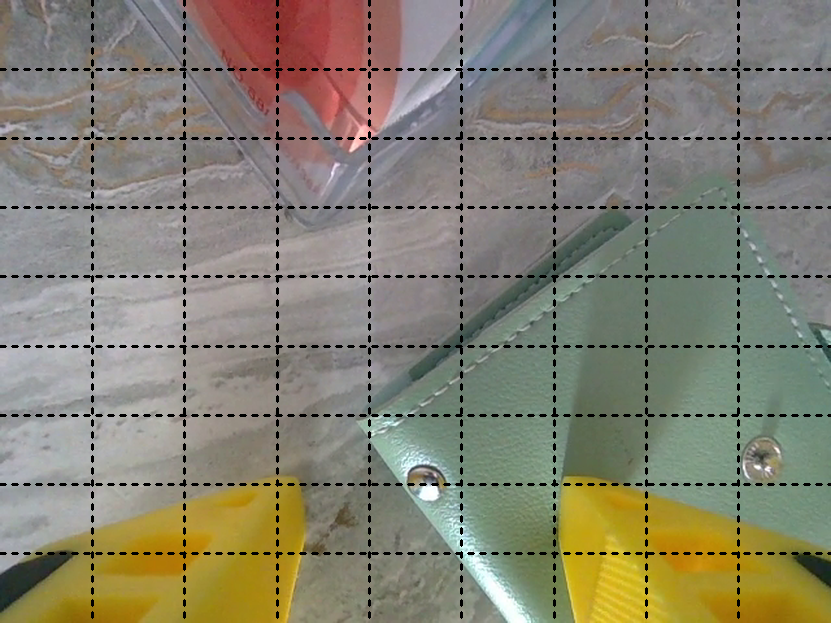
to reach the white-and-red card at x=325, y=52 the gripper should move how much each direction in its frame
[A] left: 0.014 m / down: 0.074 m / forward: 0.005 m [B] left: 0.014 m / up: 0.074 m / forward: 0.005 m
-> [B]
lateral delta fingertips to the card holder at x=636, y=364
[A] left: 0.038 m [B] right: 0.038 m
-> [B]
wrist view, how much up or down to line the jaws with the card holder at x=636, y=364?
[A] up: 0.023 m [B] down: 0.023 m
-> [A]
